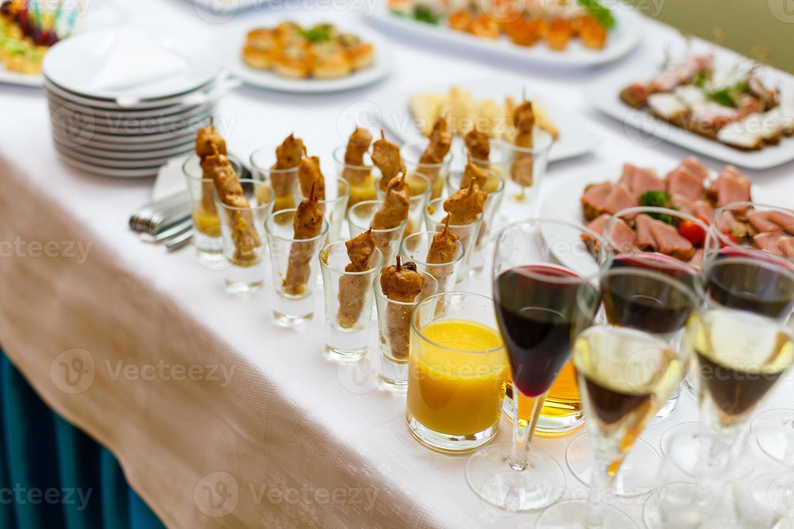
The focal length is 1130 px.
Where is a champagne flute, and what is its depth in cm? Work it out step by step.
Pixel: (533, 351)
Opposite edges: (511, 510), (552, 222)
Size in the image = sqrt((552 - 511)**2 + (510 - 222)**2) = 291 px
Physical size ~ 17.3 cm
Distance from the camera = focal length * physical size / size in the image = 1130 * 17.3 / 291 = 67.2 cm
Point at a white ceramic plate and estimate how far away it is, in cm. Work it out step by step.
Pixel: (496, 91)
Opposite edges: (383, 101), (596, 134)
Size in the image = sqrt((596 - 383)**2 + (134 - 101)**2) = 216 px
Physical size ~ 21.3 cm
Distance from the camera = focal length * physical size / size in the image = 1130 * 21.3 / 216 = 111.4 cm
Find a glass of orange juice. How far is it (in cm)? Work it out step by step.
Pixel: (455, 371)
Opposite edges: (453, 450), (456, 292)
Size in the image = sqrt((456 - 453)**2 + (450 - 292)**2) = 158 px
Physical size ~ 9.9 cm
Distance from the camera = focal length * physical size / size in the image = 1130 * 9.9 / 158 = 70.8 cm
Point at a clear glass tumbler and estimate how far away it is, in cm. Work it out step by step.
Pixel: (347, 302)
Opposite edges: (344, 241), (349, 360)
Size in the image = sqrt((349 - 344)**2 + (360 - 241)**2) = 119 px
Physical size ~ 8.0 cm
Distance from the camera = focal length * physical size / size in the image = 1130 * 8.0 / 119 = 76.0 cm
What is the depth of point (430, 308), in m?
0.717
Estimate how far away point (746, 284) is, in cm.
63.7
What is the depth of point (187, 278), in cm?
85.3
